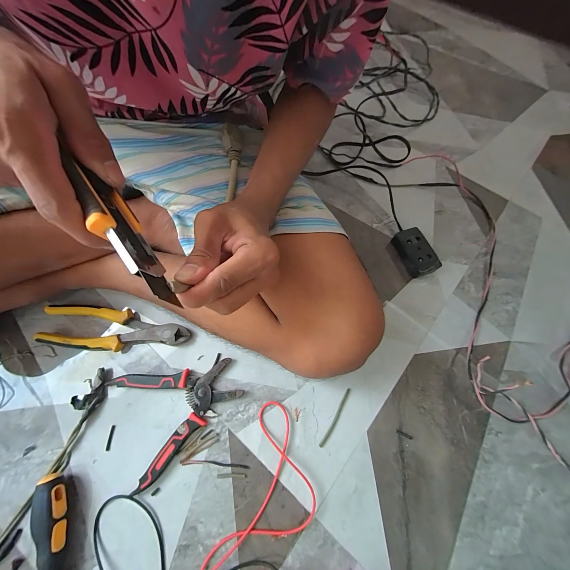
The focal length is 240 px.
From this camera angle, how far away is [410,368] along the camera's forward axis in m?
0.34

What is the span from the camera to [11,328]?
34.8 cm

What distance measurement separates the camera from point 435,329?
362mm

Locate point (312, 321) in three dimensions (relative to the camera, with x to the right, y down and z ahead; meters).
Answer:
(0.027, 0.037, 0.244)

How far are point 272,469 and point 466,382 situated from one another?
0.28m

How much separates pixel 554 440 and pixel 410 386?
189 millimetres

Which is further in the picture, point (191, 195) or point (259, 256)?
point (191, 195)

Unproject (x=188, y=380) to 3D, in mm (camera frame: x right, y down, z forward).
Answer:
(-127, 126, 322)

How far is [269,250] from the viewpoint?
181mm

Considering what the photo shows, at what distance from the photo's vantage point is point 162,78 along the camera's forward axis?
0.24 m

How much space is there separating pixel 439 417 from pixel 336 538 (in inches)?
7.40

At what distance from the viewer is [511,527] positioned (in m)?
0.28

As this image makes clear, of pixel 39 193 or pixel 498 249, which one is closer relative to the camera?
pixel 39 193

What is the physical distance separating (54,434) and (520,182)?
2.805 feet

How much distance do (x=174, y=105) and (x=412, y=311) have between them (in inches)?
16.04

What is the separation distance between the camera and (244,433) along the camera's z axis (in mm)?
307

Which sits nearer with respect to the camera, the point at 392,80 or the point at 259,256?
the point at 259,256

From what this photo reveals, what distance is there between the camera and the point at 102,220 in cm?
14.4

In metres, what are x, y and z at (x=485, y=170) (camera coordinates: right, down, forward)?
(0.408, -0.234, 0.497)

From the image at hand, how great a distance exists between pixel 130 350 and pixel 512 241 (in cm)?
64.3

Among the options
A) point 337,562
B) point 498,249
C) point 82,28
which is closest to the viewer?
point 82,28

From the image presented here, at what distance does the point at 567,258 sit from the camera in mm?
428

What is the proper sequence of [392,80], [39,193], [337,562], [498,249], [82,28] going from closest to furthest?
[39,193]
[82,28]
[337,562]
[498,249]
[392,80]
